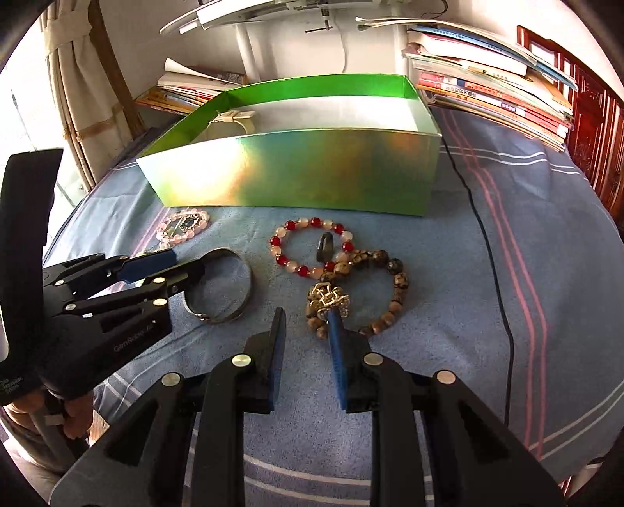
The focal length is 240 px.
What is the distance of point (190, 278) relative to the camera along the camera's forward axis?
160 millimetres

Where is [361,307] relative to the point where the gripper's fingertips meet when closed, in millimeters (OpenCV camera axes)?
(31, -4, 12)

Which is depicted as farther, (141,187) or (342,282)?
(141,187)

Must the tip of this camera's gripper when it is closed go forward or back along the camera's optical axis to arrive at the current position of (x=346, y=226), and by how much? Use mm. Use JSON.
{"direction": "forward", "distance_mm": 52}

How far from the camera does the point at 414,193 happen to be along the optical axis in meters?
0.158

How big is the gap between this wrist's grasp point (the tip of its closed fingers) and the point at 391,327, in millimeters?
48

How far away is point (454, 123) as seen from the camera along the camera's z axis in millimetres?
257

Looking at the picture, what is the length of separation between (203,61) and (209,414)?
752mm

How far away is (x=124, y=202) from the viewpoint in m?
0.285

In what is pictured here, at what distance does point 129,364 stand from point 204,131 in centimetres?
29.1

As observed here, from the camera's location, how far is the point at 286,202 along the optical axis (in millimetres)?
197

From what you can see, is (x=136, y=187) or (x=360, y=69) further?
(x=360, y=69)

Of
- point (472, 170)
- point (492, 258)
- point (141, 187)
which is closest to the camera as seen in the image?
point (492, 258)

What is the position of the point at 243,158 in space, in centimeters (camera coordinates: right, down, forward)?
(-4.9, -7.2, 16.7)

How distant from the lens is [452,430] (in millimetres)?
41

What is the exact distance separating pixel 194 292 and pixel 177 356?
51mm

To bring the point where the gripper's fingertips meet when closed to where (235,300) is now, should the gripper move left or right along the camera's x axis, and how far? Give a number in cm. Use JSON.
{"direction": "left", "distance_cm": 5.1}

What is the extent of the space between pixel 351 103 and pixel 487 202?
8.63 inches

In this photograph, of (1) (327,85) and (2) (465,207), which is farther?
(1) (327,85)

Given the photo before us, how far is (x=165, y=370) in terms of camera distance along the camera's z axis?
0.130 meters

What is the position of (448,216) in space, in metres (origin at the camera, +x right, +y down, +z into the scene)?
(0.114, -0.031, 0.171)

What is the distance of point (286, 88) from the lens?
0.280m

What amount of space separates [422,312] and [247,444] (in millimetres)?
128

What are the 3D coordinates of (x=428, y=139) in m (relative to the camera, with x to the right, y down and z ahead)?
(0.073, -0.070, 0.121)

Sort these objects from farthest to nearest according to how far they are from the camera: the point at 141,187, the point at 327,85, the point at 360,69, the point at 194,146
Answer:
1. the point at 360,69
2. the point at 141,187
3. the point at 327,85
4. the point at 194,146

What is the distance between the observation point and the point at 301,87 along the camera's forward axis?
27.6 centimetres
